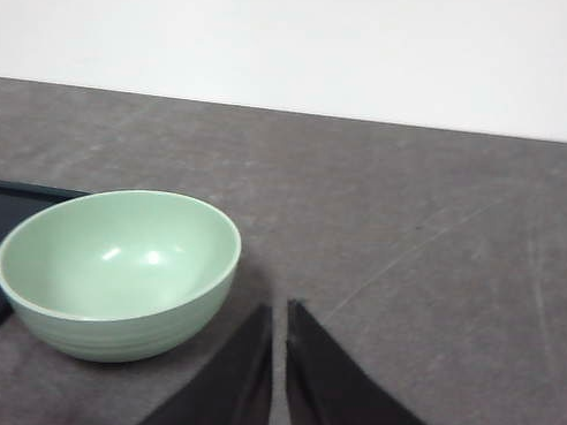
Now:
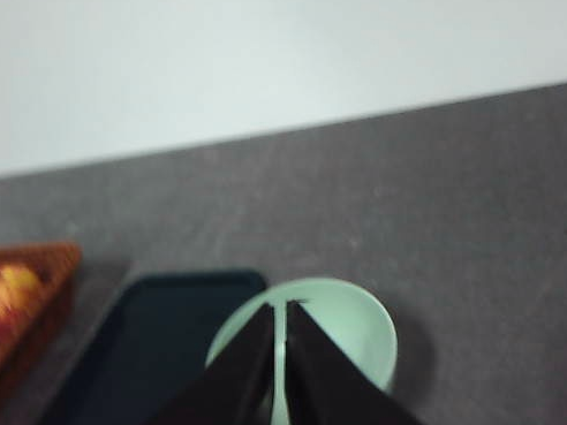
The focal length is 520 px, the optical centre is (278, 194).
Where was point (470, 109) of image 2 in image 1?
[351, 126]
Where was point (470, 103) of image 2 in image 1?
[352, 122]
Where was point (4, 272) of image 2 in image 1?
out of view
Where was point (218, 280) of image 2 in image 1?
[47, 195]
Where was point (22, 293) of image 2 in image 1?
out of view
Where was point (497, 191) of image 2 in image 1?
[361, 187]
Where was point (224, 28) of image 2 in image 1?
out of view
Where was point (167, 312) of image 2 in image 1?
out of view
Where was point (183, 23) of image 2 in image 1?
out of view
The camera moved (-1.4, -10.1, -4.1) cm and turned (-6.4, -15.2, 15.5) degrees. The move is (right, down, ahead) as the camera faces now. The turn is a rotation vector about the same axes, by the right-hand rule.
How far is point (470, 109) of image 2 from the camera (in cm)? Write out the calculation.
In image 1: (351, 126)
Lens distortion: small
Corrected for the turn = (351, 126) rotated by (6.4, 15.2, -15.5) degrees = (471, 20)
Parallax in y = 20 - 109 = -89 px
Pixels from centre = 20 - 194 = -174 px
Depth = (focal length * move down - pixels from centre * move ahead) / parallax = (520 * (-10.1) - (-174) * (-4.1)) / (-89) = (-5252 - 713.4) / (-89) = -5965.4 / (-89) = 67.0 cm
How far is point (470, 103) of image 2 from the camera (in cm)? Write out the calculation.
In image 1: (352, 122)
Lens distortion: small
Corrected for the turn = (352, 122) rotated by (6.4, 15.2, -15.5) degrees = (471, 16)
Parallax in y = 16 - 103 = -87 px
Pixels from centre = 16 - 194 = -178 px
Depth = (focal length * move down - pixels from centre * move ahead) / parallax = (520 * (-10.1) - (-178) * (-4.1)) / (-87) = (-5252 - 729.8) / (-87) = -5981.8 / (-87) = 68.8 cm
